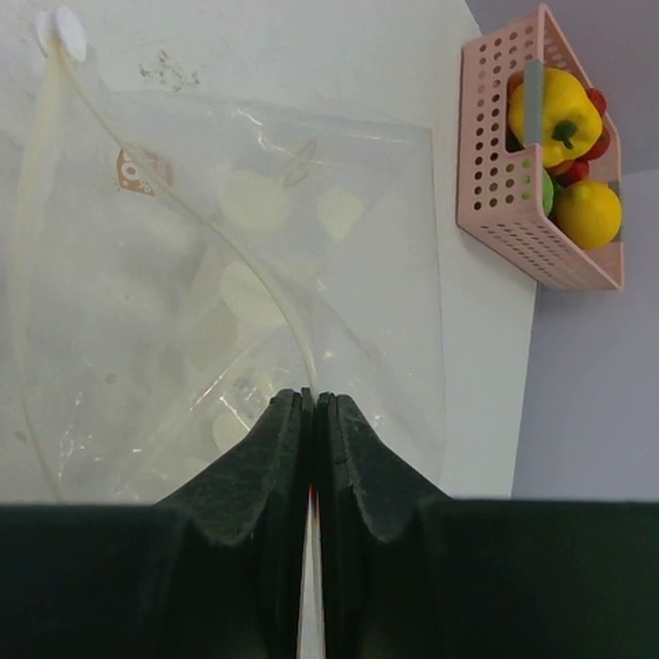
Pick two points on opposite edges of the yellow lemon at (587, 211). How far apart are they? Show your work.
Actual size ≈ 7.2 cm
Edge pixels: (566, 188), (612, 237)
Size in the image = √((612 − 566)² + (237 − 188)²) = 67 px
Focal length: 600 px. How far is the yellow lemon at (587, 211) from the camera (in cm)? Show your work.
Distance = focal length × actual size ÷ size in the image = 600 × 7.2 ÷ 67 = 64.5 cm
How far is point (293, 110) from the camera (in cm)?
38.4
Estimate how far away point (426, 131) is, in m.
0.52
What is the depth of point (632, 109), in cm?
72.0
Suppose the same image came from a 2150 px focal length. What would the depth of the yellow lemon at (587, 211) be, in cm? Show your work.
Distance = focal length × actual size ÷ size in the image = 2150 × 7.2 ÷ 67 = 231.0 cm
